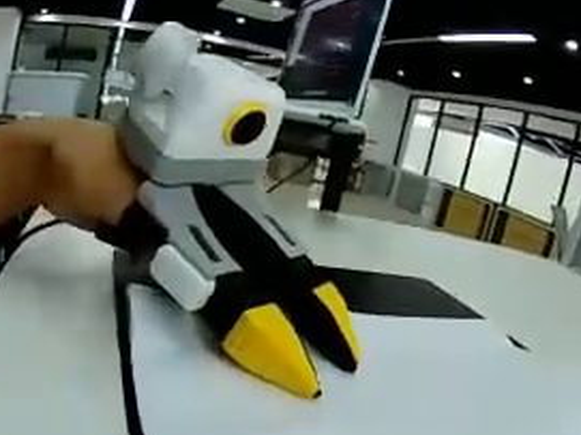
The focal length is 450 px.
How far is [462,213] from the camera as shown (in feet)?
19.535

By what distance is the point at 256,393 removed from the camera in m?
0.186

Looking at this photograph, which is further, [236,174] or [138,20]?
[138,20]

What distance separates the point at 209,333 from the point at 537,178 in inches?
244.93

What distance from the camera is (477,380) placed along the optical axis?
0.818 feet

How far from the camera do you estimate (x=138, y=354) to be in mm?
193

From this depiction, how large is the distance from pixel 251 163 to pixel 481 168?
628.1 centimetres

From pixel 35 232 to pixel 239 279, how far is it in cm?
22.6

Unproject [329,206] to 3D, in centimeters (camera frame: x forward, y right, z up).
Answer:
(80.3, 6.8, 2.0)

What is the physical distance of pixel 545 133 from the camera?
5.382m

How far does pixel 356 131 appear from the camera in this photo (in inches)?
22.92

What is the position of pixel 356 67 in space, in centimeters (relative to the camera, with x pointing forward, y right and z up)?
(60.1, 9.3, 21.1)

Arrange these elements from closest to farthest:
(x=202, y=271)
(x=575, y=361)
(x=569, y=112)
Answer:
1. (x=202, y=271)
2. (x=575, y=361)
3. (x=569, y=112)

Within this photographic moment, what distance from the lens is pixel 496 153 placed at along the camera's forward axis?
5.782m

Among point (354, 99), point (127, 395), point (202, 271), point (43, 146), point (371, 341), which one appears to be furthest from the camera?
point (354, 99)

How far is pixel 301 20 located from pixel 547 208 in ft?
18.316

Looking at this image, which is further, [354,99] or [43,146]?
[354,99]

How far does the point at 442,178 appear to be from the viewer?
20.176 ft

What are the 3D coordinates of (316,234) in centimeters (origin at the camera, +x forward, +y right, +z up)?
(56.2, 3.2, -2.1)

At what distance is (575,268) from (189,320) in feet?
5.860

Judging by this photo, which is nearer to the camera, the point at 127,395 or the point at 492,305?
the point at 127,395

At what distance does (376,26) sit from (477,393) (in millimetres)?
499

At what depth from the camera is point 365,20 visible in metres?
0.604
